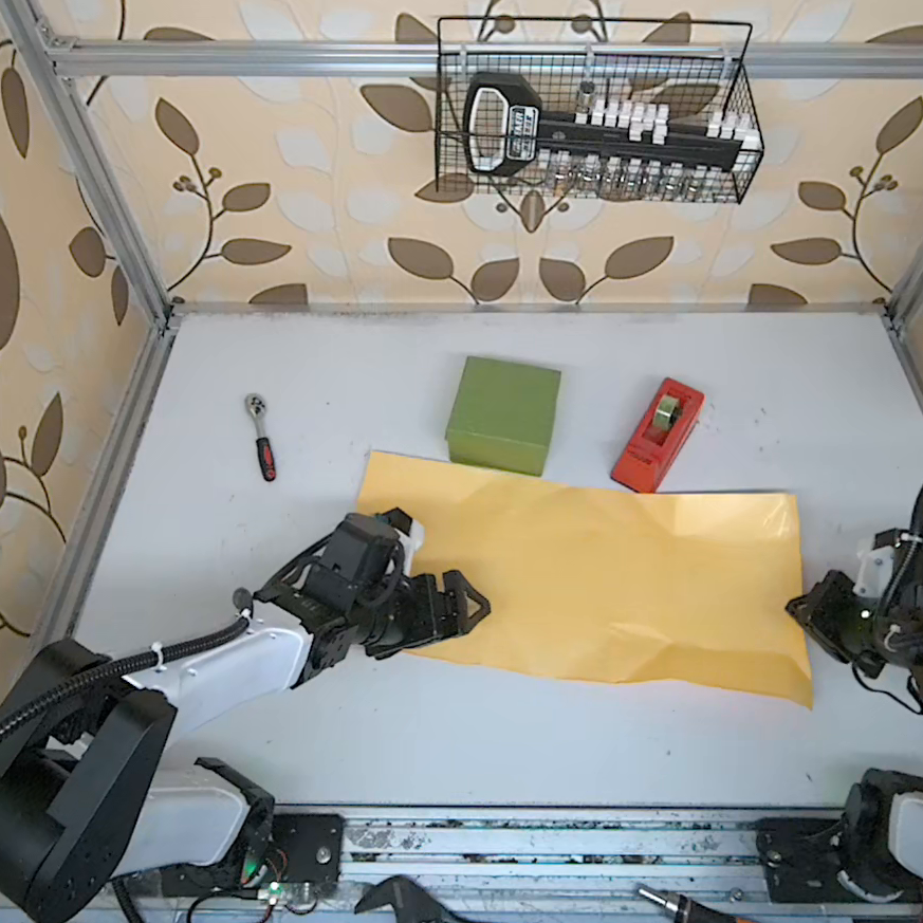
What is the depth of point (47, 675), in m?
0.459
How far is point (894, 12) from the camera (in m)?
0.901
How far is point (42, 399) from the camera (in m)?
0.981
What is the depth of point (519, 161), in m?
0.893
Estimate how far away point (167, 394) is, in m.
1.147
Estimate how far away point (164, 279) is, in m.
1.241
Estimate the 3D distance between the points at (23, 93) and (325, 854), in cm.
91.4
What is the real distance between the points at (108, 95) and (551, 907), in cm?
105.0
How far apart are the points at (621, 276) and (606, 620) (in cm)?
54.6
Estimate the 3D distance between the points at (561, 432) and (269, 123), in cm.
56.7
